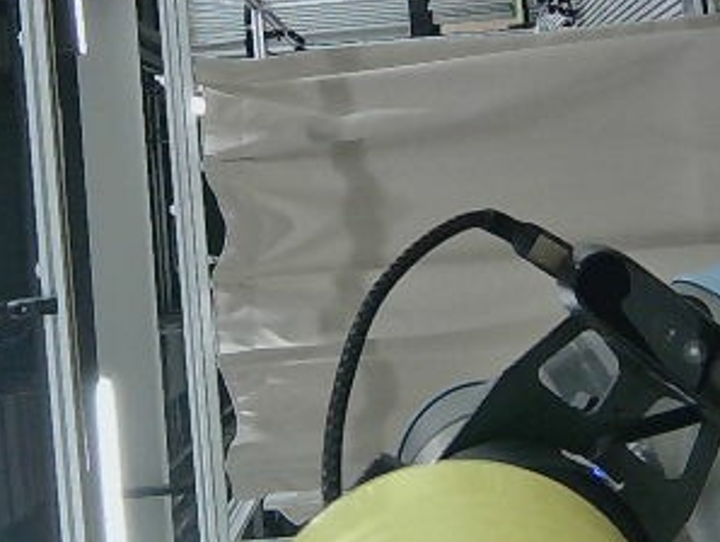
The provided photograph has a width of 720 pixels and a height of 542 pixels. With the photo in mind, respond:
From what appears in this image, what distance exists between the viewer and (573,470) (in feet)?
1.143

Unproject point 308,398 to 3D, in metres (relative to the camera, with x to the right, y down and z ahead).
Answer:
(-0.092, 0.224, 2.038)

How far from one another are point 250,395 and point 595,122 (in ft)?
2.565

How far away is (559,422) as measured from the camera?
379 mm

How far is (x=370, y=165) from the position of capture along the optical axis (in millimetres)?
1969

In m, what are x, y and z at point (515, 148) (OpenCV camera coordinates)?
(0.273, -0.214, 1.939)

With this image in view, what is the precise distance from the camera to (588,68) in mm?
1899

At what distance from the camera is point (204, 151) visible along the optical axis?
6.462ft

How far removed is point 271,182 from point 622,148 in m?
0.619

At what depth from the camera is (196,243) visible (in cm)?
198.1

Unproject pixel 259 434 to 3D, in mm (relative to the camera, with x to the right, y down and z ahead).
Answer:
(-178, 290, 2058)

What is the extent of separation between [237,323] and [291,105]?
1.302 ft

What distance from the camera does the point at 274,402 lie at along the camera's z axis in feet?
6.705

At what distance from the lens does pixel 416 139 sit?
195.3cm

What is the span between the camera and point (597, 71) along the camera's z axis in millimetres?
1898
